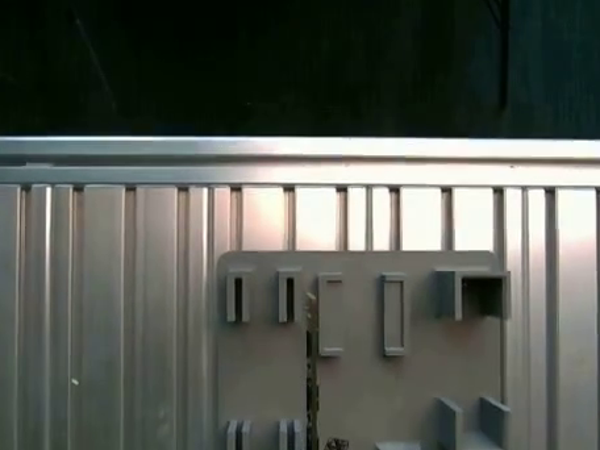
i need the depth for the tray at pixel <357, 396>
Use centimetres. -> 37.6 cm
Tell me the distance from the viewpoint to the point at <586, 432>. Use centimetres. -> 38.8 cm
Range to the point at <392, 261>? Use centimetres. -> 38.6 cm
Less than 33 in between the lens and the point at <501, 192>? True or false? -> true
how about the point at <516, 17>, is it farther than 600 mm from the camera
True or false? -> true
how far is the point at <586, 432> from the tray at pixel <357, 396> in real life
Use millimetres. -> 176 mm
